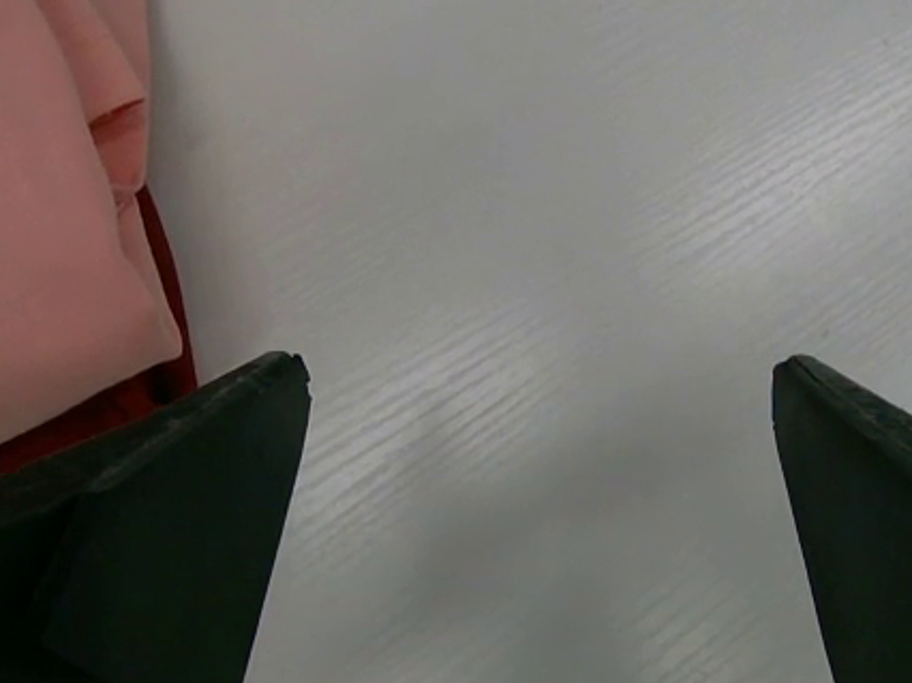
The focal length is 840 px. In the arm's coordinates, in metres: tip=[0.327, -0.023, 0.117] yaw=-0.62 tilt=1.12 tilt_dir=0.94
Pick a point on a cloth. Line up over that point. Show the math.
Cloth: at (22, 290)
Where the gripper would land: (549, 415)
Error right in the picture ≈ -0.124 m
Error up in the picture ≈ 0.024 m
Picture right, in the arm's axes = (cos(yaw), sin(yaw)) = (cos(-0.62), sin(-0.62)) = (0.814, -0.581)
Picture up, in the arm's axes = (-sin(yaw), cos(yaw)) = (0.581, 0.814)
Move = error right × picture right + error up × picture up = -0.124 × (0.814, -0.581) + 0.024 × (0.581, 0.814) = (-0.087, 0.092) m
Goal = tip + move = (0.327, -0.023) + (-0.087, 0.092) = (0.240, 0.069) m
Distance to move = √((-0.087)² + 0.092²) = 0.127 m
Lined up to begin with (within 0.02 m)? 0.127 ≥ 0.02, so no
